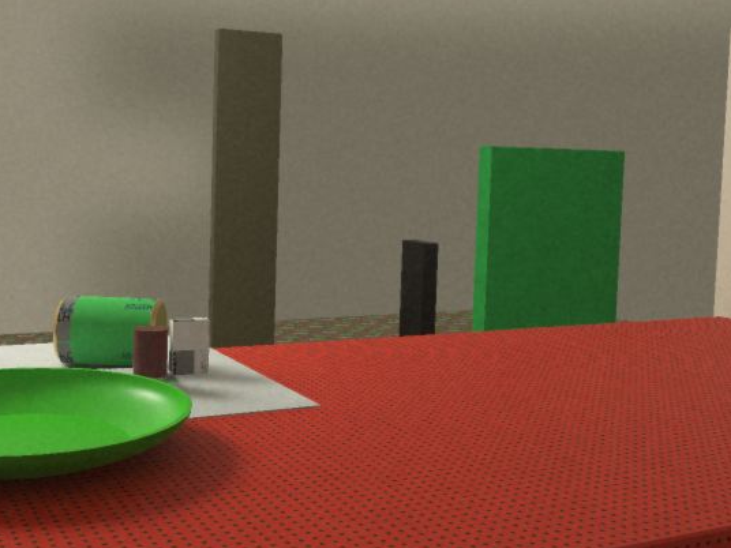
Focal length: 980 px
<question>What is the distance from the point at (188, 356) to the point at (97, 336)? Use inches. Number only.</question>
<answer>3.9</answer>
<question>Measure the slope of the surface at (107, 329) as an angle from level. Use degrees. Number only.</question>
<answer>76</answer>
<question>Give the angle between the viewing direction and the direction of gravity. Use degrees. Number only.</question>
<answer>83</answer>
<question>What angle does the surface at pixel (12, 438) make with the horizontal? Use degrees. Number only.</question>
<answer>0</answer>
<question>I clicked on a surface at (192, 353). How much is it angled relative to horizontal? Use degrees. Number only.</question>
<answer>90</answer>
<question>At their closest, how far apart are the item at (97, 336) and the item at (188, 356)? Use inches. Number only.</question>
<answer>0.6</answer>
